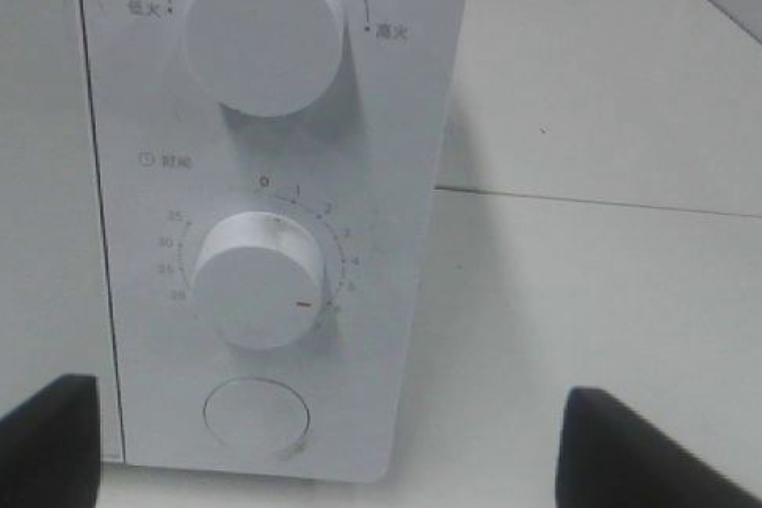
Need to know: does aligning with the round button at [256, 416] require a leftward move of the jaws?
yes
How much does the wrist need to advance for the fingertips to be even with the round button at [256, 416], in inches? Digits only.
4.9
